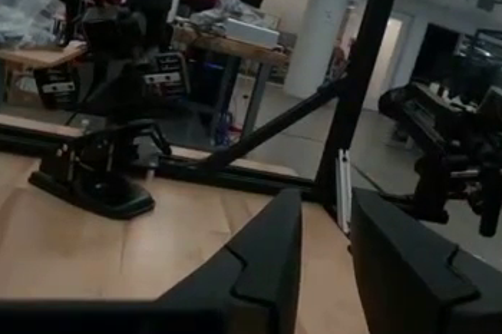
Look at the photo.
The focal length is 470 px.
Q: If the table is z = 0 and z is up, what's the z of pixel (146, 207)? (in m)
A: approx. 0.000 m
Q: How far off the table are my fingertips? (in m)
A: approx. 0.252 m
